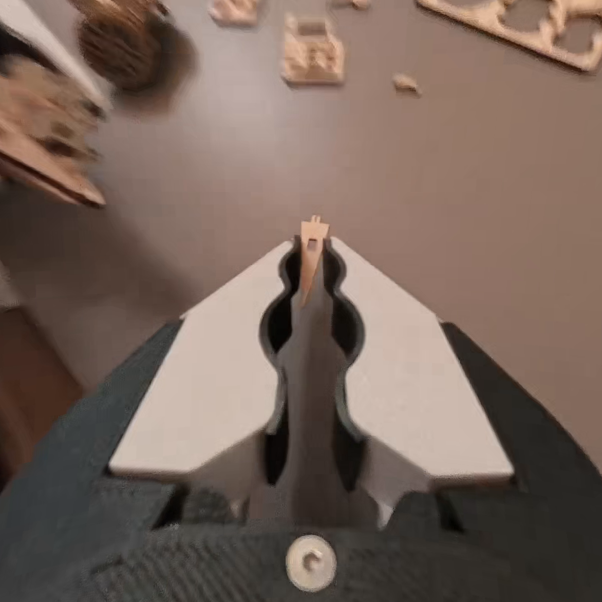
the disc at pixel (24, 115) depth from viewpoint = 4 inches
depth at pixel (405, 108) = 7 inches
pixel (24, 419) z-depth = 9 inches
nearest to cam (pixel (207, 12)|pixel (164, 437)) = pixel (164, 437)
